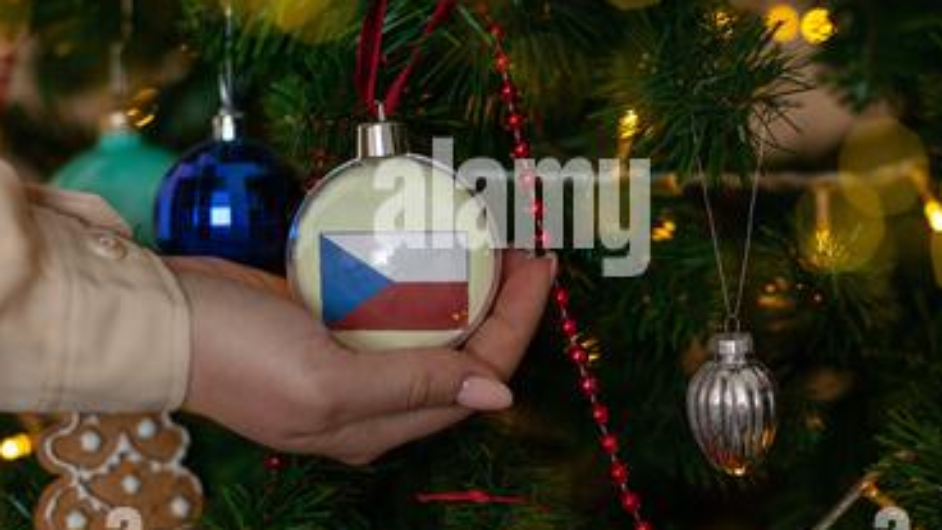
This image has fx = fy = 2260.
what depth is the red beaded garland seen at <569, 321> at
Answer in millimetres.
913mm
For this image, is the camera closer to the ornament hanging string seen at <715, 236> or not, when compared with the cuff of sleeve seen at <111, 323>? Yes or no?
No
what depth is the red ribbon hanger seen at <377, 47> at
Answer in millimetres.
892mm
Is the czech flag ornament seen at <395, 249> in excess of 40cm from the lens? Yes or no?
Yes
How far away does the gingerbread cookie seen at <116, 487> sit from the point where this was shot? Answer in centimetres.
100cm
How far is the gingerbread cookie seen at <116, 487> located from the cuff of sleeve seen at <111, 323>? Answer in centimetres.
19cm
